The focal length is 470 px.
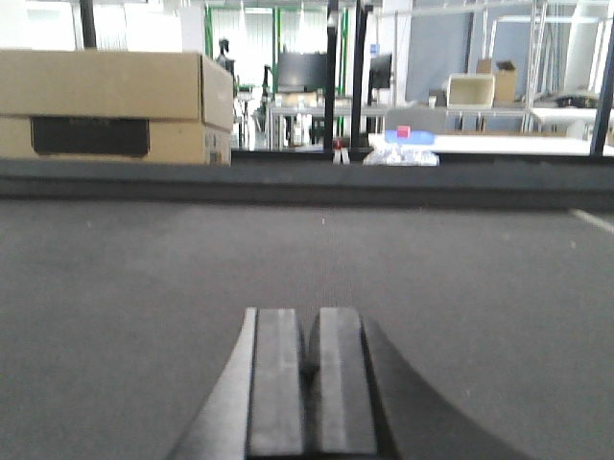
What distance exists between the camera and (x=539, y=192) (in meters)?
0.89

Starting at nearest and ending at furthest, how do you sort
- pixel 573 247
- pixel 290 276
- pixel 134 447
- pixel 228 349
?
pixel 134 447, pixel 228 349, pixel 290 276, pixel 573 247

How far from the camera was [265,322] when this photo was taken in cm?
10.9

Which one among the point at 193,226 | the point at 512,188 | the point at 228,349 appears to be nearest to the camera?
the point at 228,349

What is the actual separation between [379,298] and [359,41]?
1.45 m

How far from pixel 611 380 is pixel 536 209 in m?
0.55

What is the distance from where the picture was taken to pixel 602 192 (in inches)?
34.55

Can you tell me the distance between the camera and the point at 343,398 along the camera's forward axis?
8.8 centimetres

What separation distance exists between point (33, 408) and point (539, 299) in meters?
0.51

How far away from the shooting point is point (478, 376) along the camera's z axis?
40.4 centimetres

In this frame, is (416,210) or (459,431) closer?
(459,431)

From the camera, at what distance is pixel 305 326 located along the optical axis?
49.6 cm

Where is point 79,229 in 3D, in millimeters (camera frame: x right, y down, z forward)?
(-368, 24, 776)

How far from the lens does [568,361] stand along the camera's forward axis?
0.42 meters

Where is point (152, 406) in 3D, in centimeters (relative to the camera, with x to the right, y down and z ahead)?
(-11.7, 14.7, 36.4)

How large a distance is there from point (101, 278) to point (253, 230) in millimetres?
257

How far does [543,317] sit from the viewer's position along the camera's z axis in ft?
1.64

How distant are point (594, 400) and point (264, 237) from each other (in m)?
0.49

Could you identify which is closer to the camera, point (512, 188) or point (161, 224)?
point (161, 224)

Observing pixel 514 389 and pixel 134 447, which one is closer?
pixel 134 447

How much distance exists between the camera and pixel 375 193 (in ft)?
3.00

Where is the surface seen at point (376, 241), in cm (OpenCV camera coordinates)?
(10.8, 4.2, 72.5)

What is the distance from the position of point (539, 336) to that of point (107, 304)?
17.68 inches
